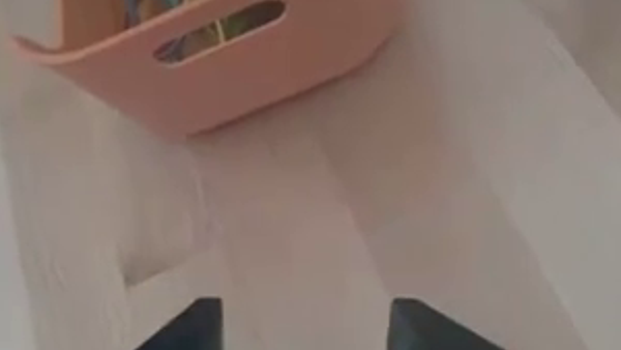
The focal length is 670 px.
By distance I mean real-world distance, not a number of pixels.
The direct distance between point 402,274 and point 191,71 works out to 10.3 centimetres.
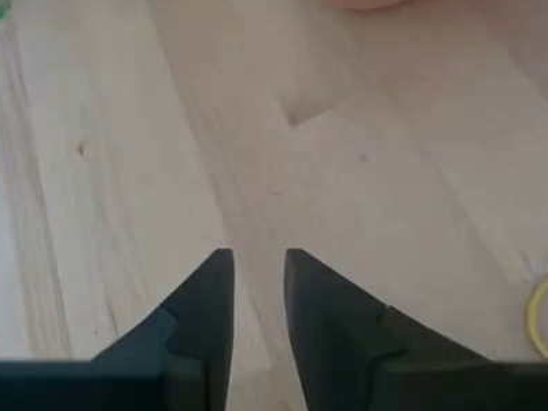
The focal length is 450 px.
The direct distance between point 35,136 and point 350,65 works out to 18.4 centimetres.
